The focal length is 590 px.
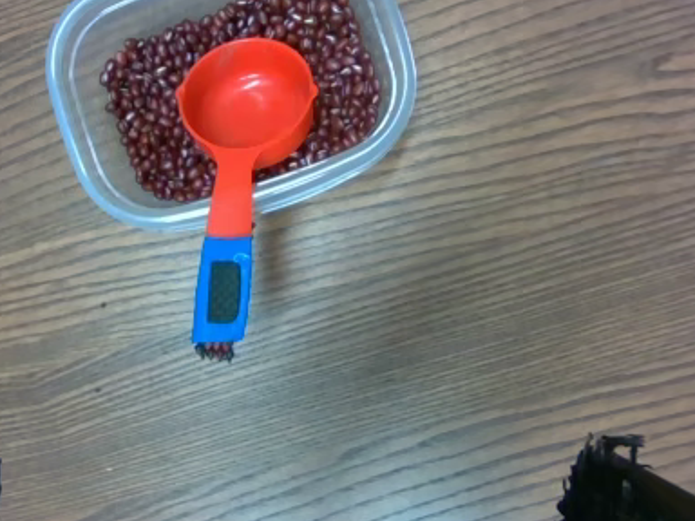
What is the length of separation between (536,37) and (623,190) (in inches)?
3.79

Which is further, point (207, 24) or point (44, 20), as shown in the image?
point (44, 20)

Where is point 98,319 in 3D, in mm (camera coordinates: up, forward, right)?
(-35, 333, -147)

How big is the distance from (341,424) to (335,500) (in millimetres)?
46

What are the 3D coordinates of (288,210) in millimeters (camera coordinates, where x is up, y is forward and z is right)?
(28, 332, -34)

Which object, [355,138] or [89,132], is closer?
[89,132]

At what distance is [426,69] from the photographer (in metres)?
0.329

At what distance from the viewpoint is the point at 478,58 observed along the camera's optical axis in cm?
33.0

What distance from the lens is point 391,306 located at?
1.107 ft

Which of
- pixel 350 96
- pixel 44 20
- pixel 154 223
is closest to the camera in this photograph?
pixel 154 223

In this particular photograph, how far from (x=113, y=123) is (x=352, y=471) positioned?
23.4 cm

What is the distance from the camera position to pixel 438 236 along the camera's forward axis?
1.101 ft

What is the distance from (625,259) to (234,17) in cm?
24.7

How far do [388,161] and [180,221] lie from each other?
0.417 ft

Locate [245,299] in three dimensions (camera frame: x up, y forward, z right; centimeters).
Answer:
(-1.6, 24.2, -4.3)

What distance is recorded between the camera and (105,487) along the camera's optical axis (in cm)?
34.0

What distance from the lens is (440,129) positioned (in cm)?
33.2

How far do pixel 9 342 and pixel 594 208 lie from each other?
0.345m

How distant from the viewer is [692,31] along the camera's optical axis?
1.091 ft

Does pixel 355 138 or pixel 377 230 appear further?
pixel 377 230

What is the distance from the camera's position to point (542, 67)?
33.1cm

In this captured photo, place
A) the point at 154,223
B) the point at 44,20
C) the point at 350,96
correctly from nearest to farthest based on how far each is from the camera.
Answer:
the point at 154,223 < the point at 350,96 < the point at 44,20

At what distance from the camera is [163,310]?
13.14 inches
